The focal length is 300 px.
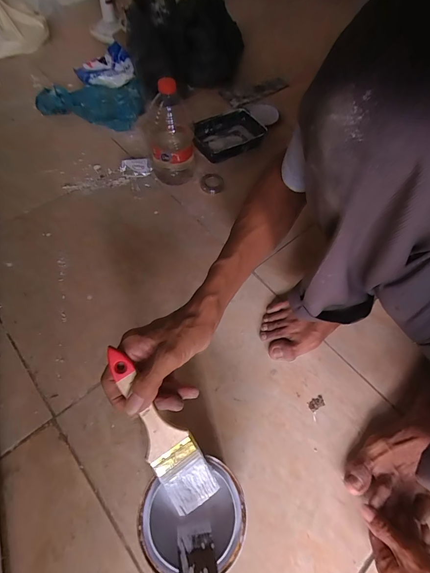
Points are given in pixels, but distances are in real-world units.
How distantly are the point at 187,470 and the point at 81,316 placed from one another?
329 millimetres

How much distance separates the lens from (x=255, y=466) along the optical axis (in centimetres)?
41.9

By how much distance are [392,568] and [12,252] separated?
74.7 centimetres

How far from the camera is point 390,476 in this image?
0.39m

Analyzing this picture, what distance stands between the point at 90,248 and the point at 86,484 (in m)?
0.40

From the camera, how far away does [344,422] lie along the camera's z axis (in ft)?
1.48

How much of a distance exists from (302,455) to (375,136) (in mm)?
423

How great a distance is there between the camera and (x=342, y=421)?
451 mm

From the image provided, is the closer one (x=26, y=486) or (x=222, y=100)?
(x=26, y=486)

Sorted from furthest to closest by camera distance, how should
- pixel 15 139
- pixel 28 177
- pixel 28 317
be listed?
1. pixel 15 139
2. pixel 28 177
3. pixel 28 317

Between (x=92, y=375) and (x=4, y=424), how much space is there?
0.436 ft

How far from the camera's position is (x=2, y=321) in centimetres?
51.0

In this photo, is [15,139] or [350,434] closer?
[350,434]

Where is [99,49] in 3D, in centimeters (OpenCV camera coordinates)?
(-42.9, -88.0, 111.3)

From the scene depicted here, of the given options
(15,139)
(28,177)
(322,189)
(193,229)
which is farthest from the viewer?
(15,139)

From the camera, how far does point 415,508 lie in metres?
0.39

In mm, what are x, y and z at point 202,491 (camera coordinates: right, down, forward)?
(-12, 204, 298)

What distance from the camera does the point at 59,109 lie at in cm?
80.9

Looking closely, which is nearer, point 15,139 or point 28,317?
point 28,317

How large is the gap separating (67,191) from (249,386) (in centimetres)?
56.8

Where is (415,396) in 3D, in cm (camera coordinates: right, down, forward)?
(30.2, 16.6, 45.1)

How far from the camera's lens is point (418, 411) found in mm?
425

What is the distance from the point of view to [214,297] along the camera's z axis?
327 millimetres
